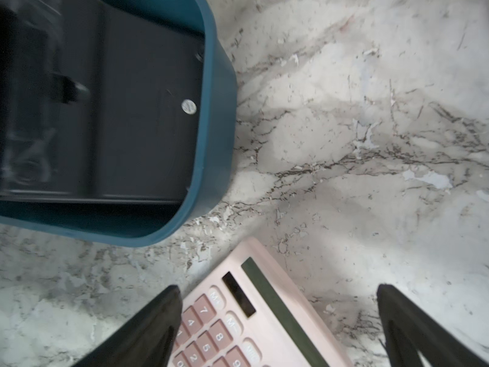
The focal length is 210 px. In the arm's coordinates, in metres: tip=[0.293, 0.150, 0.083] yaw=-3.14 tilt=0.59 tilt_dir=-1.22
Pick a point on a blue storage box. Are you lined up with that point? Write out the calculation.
Blue storage box: at (49, 218)
Spot straight below the gripper: (296, 257)
Gap right in the picture ~ -0.170 m
Gap up in the picture ~ 0.029 m
Picture right, in the arm's axes = (cos(yaw), sin(yaw)) = (cos(-3.14), sin(-3.14)) = (-1.000, -0.002)
Picture up, in the arm's axes = (-sin(yaw), cos(yaw)) = (0.002, -1.000)
Move = gap right * picture right + gap up * picture up = -0.170 * (-1.000, -0.002) + 0.029 * (0.002, -1.000) = (0.170, -0.029) m
Goal = tip + move = (0.293, 0.150) + (0.170, -0.029) = (0.463, 0.121) m
Distance to move = sqrt(0.170**2 + (-0.029)**2) = 0.172 m
Lined up (within 0.02 m)? 0.172 >= 0.02, so no
